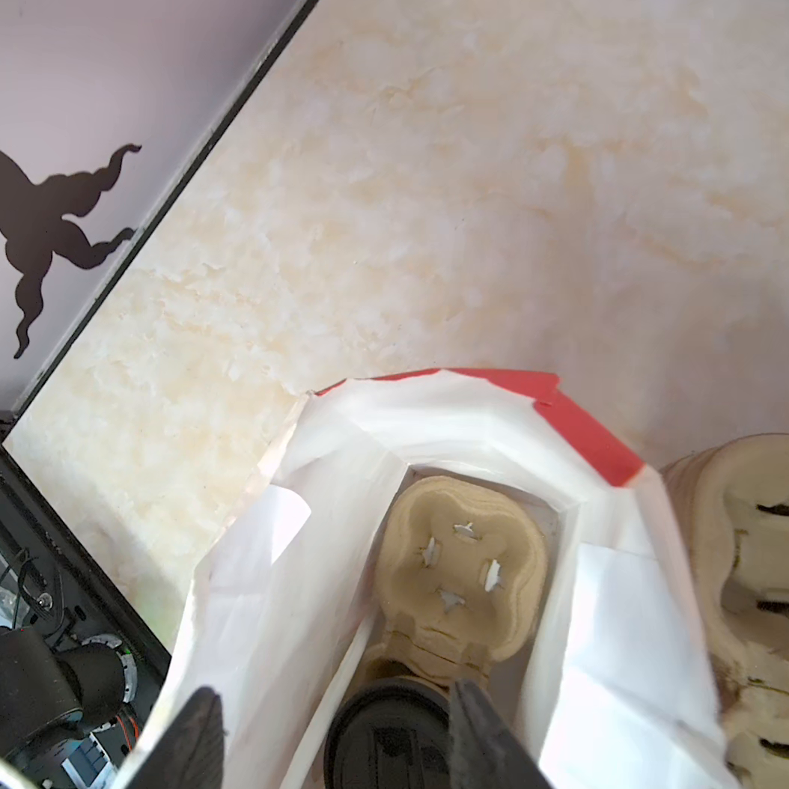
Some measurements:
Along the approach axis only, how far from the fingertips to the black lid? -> 4.5 inches
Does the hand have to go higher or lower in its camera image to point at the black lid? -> Down
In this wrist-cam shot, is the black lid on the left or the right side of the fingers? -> Right
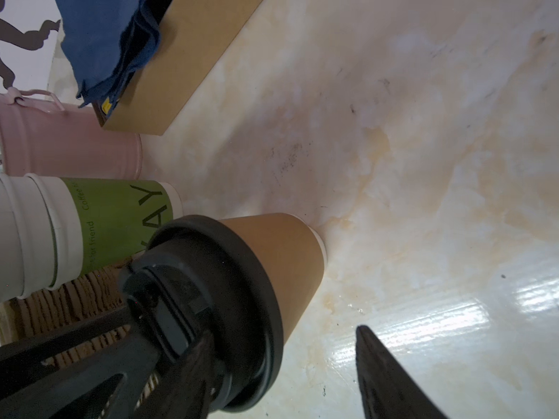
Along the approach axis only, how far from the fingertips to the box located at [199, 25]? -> 5.8 inches
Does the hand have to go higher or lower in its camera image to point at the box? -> Up
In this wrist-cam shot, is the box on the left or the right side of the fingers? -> Left
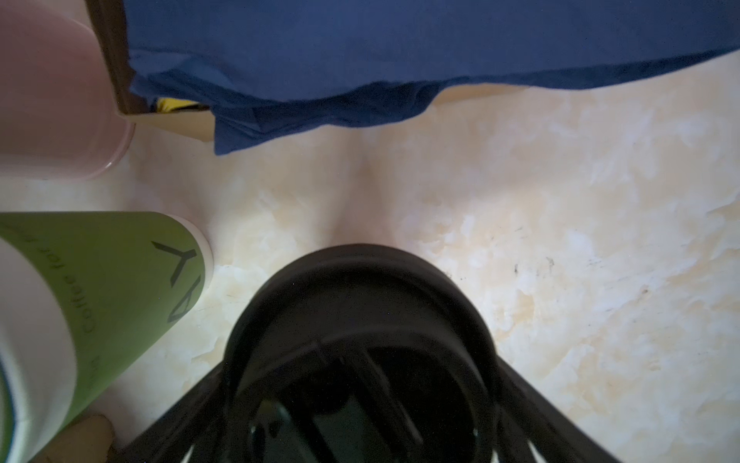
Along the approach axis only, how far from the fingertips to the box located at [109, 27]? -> 2.5 inches
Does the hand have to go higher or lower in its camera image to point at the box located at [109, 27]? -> Up
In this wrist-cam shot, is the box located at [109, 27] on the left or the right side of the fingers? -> Left
